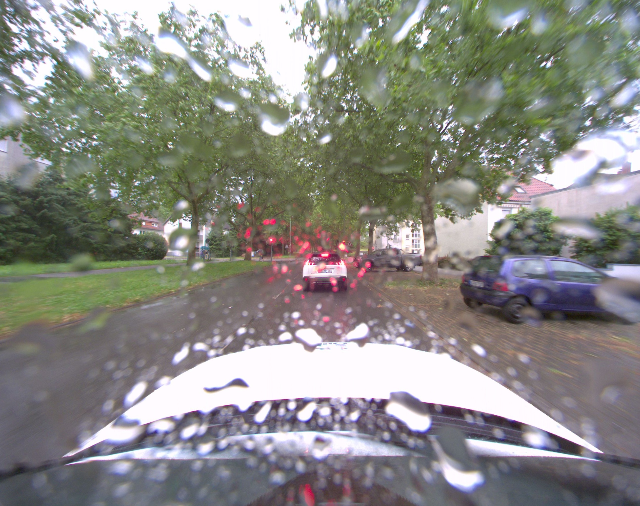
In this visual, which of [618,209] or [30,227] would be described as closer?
[618,209]

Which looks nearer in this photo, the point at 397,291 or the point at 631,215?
the point at 397,291

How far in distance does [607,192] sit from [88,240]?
42.9 m

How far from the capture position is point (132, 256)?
1224 inches

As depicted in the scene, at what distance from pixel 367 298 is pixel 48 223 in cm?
2973

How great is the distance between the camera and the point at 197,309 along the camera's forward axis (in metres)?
6.34

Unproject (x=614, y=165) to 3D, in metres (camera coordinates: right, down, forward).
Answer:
(8.87, -2.59, 7.32)

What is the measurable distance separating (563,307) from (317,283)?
667 cm

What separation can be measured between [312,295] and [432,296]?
4.06 metres

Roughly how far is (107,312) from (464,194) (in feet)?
56.3

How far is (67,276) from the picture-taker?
12.0 meters

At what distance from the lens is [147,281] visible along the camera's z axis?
34.2 ft

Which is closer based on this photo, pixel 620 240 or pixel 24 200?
pixel 620 240

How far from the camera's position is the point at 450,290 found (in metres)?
8.93

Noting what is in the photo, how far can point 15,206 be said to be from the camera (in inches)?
776

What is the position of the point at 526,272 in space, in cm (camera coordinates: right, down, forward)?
(499, 50, 592)

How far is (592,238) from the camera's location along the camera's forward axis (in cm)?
1332

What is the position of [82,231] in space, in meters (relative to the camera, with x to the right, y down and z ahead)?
(-24.45, -2.04, 24.16)

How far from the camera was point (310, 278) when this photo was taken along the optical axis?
29.9 feet

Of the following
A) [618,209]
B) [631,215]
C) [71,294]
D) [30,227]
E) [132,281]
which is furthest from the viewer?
[30,227]

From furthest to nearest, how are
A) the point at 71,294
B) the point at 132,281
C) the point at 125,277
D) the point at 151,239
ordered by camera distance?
the point at 151,239 → the point at 125,277 → the point at 132,281 → the point at 71,294

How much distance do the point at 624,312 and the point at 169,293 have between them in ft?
41.1

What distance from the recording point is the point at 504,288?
5.12 metres
